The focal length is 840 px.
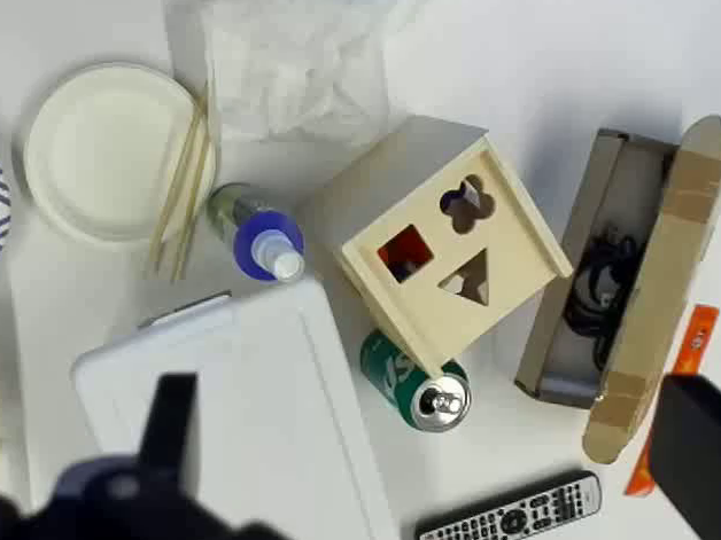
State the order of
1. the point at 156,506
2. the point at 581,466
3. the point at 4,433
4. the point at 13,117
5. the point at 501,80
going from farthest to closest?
the point at 581,466 → the point at 501,80 → the point at 4,433 → the point at 13,117 → the point at 156,506

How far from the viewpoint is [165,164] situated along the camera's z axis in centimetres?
71.1

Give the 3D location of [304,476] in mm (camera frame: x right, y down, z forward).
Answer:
(-48, 177, 712)

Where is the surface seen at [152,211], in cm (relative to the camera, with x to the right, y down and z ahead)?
(-18.1, -5.1, 71.8)

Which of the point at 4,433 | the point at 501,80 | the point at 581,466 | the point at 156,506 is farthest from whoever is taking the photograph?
the point at 581,466

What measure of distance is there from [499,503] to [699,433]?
31.74 inches

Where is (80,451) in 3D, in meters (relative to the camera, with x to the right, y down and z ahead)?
(-0.259, 0.169, 0.753)

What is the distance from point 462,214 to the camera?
71.0 cm

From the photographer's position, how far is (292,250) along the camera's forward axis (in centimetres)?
62.0

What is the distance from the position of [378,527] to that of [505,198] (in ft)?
1.02

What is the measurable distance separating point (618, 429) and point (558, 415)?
0.13 metres

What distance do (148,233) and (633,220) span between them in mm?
476

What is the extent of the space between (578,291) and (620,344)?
0.09 metres

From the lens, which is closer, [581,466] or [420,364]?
[420,364]

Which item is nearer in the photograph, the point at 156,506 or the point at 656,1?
the point at 156,506

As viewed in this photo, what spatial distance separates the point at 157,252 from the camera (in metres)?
0.73

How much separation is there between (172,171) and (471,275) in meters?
0.27

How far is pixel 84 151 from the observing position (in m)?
0.69

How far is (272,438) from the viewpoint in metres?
0.69

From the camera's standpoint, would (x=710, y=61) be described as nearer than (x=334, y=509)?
No

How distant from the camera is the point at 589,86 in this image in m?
0.84

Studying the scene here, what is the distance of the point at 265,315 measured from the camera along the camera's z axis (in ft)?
2.20

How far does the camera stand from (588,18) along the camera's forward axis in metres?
0.82
